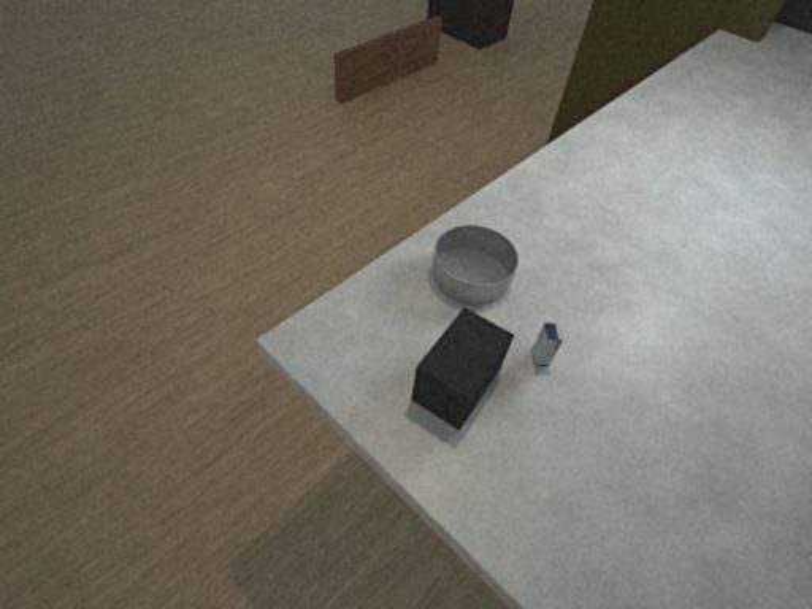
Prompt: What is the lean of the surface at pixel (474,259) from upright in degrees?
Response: 90 degrees

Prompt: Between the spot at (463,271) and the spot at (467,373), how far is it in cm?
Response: 22.3 centimetres

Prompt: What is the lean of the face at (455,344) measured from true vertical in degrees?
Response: 90 degrees

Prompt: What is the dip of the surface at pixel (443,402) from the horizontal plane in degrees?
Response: 90 degrees

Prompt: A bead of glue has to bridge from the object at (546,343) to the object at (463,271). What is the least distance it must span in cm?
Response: 8.3 centimetres

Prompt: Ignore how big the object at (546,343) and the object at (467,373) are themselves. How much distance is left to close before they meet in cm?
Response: 4.4 centimetres

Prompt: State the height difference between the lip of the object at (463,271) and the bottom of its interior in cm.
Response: 4.1 centimetres

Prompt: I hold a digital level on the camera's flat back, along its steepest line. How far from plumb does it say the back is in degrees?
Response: 51 degrees

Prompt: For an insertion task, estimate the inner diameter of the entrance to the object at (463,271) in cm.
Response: 11.2 centimetres

